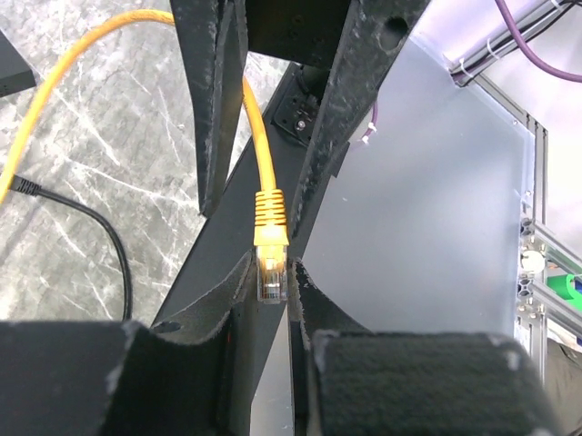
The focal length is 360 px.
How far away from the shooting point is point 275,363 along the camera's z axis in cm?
37.0

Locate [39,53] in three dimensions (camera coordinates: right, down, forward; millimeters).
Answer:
(-252, -169, 355)

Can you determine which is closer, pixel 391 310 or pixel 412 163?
pixel 391 310

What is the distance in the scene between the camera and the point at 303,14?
133 mm

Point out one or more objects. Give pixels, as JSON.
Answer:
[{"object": "clear plastic plug", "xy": [272, 271]}]

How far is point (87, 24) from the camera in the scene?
1.268ft

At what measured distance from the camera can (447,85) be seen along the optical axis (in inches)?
26.39

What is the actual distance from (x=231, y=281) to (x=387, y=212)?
425 mm

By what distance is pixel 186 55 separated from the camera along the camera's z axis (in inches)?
4.23

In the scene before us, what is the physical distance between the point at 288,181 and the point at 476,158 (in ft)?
1.324

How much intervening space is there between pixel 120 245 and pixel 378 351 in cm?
34.7

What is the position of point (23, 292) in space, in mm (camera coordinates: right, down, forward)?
(-223, 61, 294)

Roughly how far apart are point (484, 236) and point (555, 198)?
58.0 centimetres

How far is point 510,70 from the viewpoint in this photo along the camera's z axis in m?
0.724

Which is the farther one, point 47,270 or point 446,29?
point 446,29

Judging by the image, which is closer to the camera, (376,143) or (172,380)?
(172,380)

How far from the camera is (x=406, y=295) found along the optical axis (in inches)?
18.82

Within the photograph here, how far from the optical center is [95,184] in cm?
34.3
